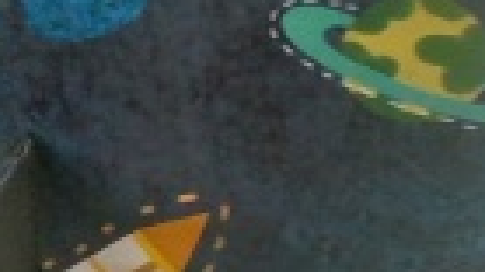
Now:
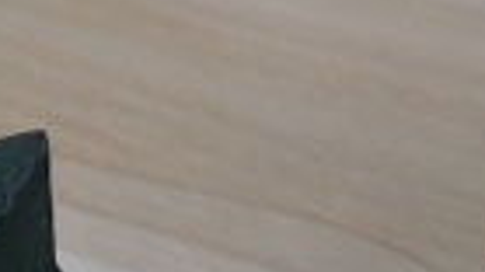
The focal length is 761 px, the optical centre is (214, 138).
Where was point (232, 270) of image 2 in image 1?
out of view
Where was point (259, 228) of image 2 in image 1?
out of view
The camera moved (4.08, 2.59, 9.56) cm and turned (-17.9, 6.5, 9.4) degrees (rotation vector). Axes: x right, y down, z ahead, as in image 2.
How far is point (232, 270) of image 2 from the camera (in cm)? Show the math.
Same point in image 1: out of view, so can't triangulate
Estimated depth ~ 15.6 cm
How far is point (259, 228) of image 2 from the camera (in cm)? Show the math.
Same point in image 1: out of view, so can't triangulate
Estimated depth ~ 16.1 cm
